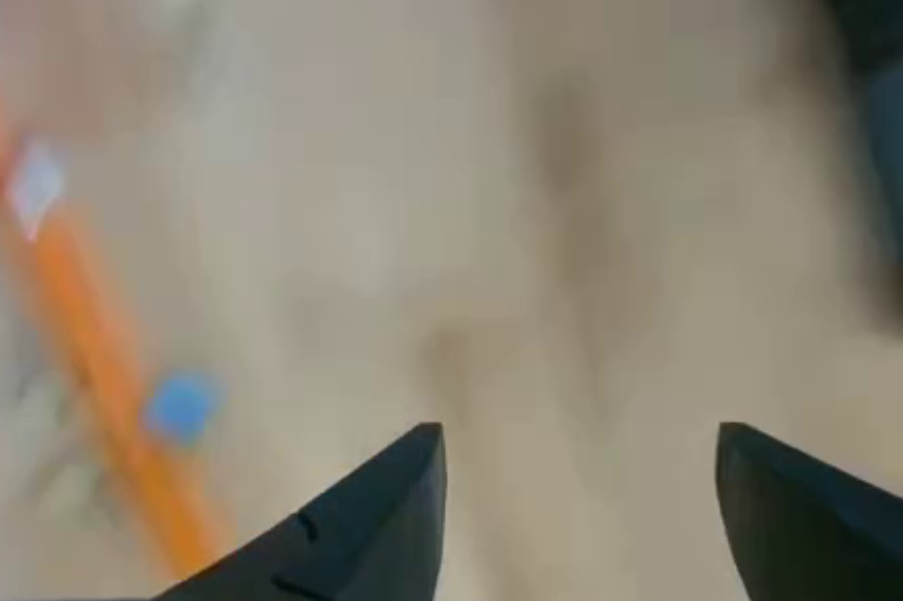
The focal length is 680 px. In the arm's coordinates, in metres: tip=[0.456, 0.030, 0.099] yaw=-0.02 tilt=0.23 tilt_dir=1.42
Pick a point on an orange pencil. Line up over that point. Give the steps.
Orange pencil: at (90, 360)
Spot straight below the gripper: (557, 354)
Gap right in the image ≈ -0.140 m
Gap up in the image ≈ 0.000 m
Image right, in the arm's axes = (cos(yaw), sin(yaw)) = (cos(-0.02), sin(-0.02)) = (1.000, -0.020)
Image up, in the arm's axes = (-sin(yaw), cos(yaw)) = (0.020, 1.000)
Move = gap right × image right + gap up × image up = -0.140 × (1.000, -0.020) + 0.000 × (0.020, 1.000) = (-0.140, 0.003) m
New position = tip + move = (0.456, 0.030) + (-0.140, 0.003) = (0.316, 0.033) m
Length of the move = √((-0.140)² + 0.003²) = 0.140 m
Lined up before moving (within 0.02 m)? 0.140 ≥ 0.02, so no
